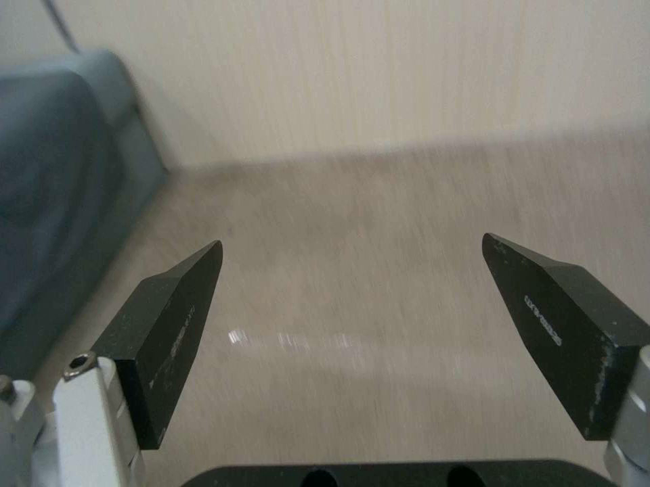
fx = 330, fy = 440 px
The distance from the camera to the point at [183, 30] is 0.776 m.
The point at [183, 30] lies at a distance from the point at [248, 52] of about 0.163 m.
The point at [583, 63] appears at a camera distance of 0.625 m.
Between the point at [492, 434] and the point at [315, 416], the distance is 0.245 m.
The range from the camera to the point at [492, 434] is 0.430 m.
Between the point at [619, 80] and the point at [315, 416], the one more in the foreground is the point at [315, 416].
